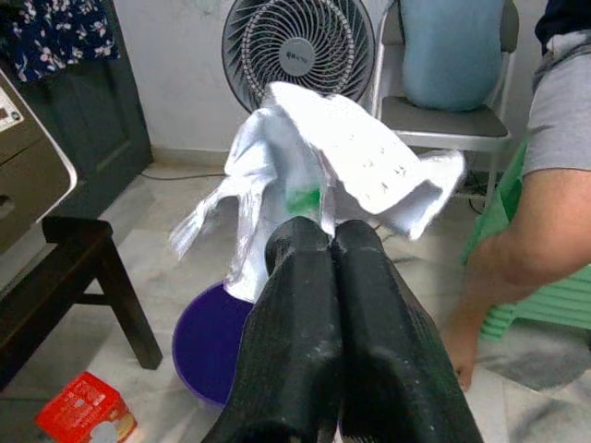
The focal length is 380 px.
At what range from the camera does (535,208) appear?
56.9 cm

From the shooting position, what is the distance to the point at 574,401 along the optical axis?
32.97 inches

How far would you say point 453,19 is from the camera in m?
1.078

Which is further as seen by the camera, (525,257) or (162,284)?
(162,284)

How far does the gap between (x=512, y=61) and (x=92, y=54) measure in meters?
1.298

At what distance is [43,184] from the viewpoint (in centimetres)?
53.5

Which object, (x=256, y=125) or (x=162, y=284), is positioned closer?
(x=256, y=125)

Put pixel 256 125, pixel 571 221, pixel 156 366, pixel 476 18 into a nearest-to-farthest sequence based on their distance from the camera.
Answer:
pixel 256 125 → pixel 571 221 → pixel 156 366 → pixel 476 18

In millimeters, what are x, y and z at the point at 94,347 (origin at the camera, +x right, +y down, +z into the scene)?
(-508, 326, 960)

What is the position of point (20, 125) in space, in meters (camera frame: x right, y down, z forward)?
(-0.374, -0.130, 0.516)

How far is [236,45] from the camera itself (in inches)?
24.34

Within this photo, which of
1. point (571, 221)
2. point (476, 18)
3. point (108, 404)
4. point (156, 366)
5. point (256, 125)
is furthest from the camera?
point (476, 18)

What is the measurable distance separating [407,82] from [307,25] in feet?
2.288

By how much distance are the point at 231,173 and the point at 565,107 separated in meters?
0.668

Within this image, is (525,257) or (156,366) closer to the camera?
(525,257)

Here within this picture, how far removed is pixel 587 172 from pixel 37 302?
0.810 metres

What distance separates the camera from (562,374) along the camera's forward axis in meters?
0.871

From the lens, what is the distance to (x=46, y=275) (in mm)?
579

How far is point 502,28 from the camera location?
108.7 cm

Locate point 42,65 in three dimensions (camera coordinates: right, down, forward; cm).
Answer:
(-67.7, -41.4, 101.1)

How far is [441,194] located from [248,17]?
599 millimetres

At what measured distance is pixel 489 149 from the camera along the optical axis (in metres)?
1.005

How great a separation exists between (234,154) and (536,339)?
1.074 meters
